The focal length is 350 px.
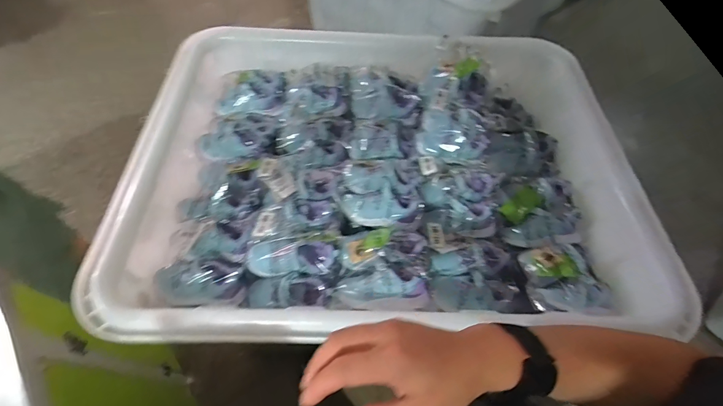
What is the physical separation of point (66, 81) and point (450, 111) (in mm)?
2334

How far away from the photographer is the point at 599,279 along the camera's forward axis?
0.69 meters

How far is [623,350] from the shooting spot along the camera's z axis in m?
0.33

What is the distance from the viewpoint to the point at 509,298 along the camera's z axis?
644 millimetres

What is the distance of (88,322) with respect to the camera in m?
0.51

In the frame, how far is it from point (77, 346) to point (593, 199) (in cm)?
101.5

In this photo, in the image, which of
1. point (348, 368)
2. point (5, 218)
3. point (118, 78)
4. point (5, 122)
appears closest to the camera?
point (348, 368)

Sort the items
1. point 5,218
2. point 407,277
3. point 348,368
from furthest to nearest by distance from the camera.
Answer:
1. point 5,218
2. point 407,277
3. point 348,368

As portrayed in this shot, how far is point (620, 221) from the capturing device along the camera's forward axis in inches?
26.98

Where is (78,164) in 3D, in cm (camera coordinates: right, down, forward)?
(-113.4, -15.6, 139.0)

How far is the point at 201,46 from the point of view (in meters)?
0.85

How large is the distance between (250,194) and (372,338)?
0.52 meters

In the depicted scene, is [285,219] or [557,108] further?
[557,108]

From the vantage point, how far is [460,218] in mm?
710

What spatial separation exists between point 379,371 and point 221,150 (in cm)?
66.1

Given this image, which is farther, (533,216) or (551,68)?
(551,68)

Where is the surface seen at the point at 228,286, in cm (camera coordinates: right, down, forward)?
(-23.9, 14.9, 62.2)

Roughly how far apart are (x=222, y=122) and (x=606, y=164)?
2.699 ft

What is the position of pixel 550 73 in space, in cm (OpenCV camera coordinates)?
(48.5, -33.2, 88.9)

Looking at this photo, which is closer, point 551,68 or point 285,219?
point 285,219

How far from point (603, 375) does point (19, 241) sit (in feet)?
3.87

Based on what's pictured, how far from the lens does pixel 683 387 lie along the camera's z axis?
11.85 inches

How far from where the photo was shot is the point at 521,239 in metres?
0.73
